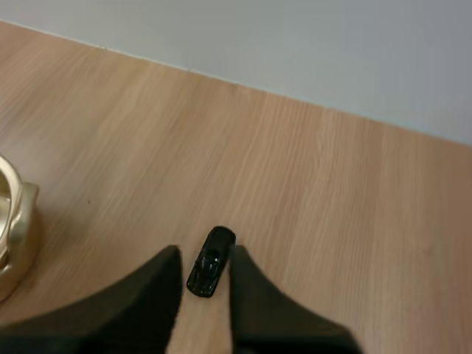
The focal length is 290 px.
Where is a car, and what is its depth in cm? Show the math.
Pixel: (210, 264)
Edges: (196, 295), (225, 227)
Size in the image = √((225 − 196)² + (295 − 227)²) = 74 px
Actual size ≈ 6.7 cm
Depth = focal length × actual size / size in the image = 290 × 6.7 / 74 = 26.3 cm
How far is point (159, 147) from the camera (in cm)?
35.0
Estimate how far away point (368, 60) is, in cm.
31.9
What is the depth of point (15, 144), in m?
0.344
